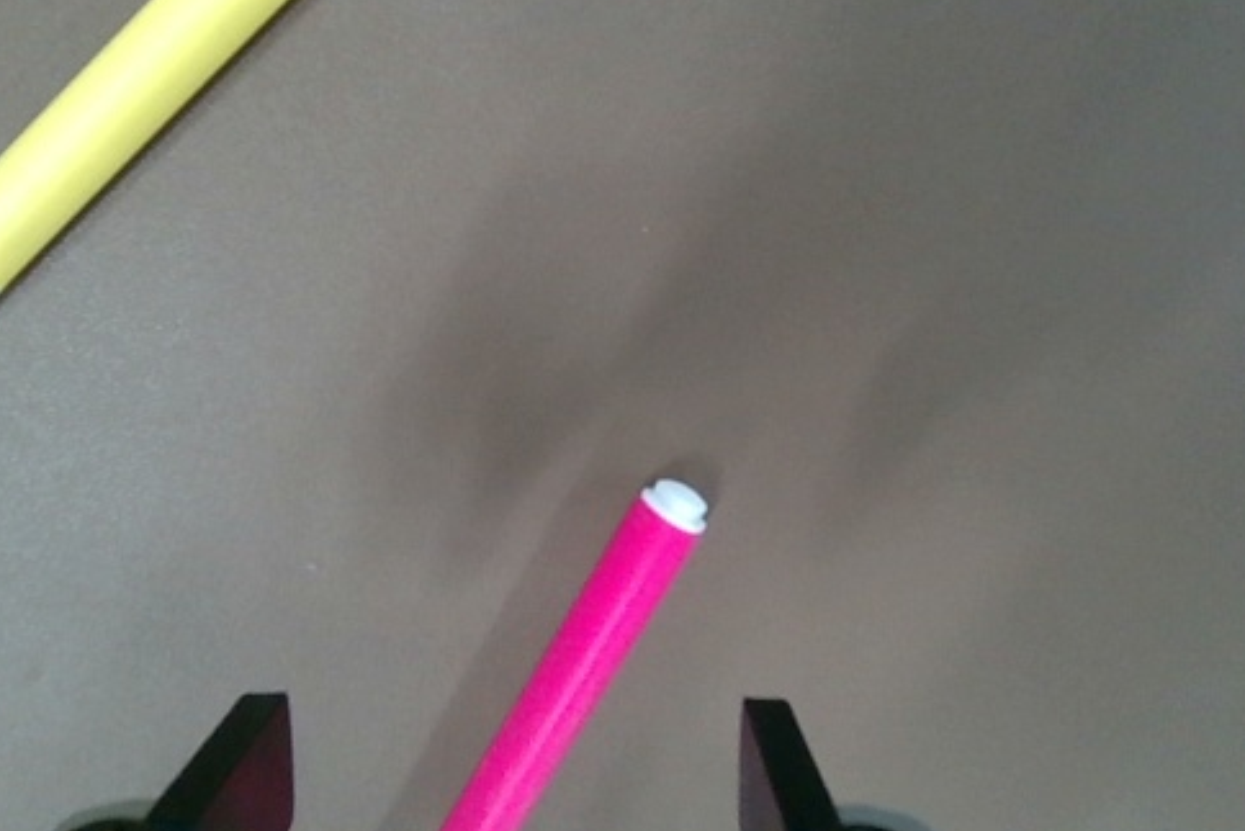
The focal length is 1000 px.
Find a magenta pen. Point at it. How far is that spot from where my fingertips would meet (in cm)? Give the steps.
Where the fingertips would meet: at (524, 742), depth ≈ 16.4 cm
Magenta pen: at (662, 528), depth ≈ 20.6 cm
Forward = object depth - fingertip depth = 20.6 - 16.4 = 4.2 cm
Right of the fingertips ≈ 2.6 cm
Down from the fingertips ≈ -2.9 cm
Distance = sqrt(forward^2 + right^2 + down^2) = sqrt(4.2^2 + 2.6^2 + (-2.9)^2) = 5.7 cm
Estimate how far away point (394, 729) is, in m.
0.218
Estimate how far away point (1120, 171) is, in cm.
20.5
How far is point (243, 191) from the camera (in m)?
0.189
